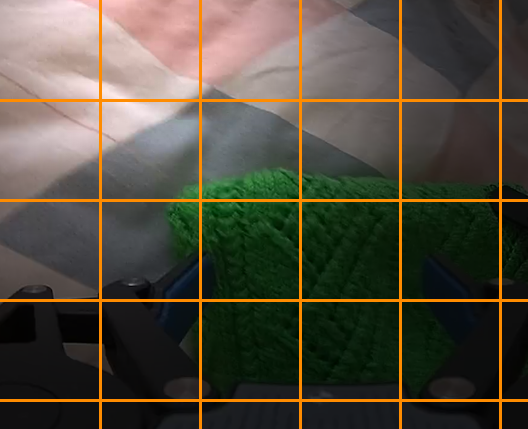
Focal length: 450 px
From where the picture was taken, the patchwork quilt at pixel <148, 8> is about 22 centimetres away.
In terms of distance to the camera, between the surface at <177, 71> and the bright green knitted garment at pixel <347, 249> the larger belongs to the surface at <177, 71>.
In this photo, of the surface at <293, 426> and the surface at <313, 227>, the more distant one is the surface at <313, 227>.
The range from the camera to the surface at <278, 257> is 17 centimetres.
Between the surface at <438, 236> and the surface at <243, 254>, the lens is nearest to the surface at <243, 254>.
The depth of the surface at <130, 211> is 18 centimetres.
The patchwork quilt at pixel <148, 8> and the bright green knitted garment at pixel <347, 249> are 16 centimetres apart.
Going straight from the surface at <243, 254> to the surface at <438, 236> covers 10 centimetres.
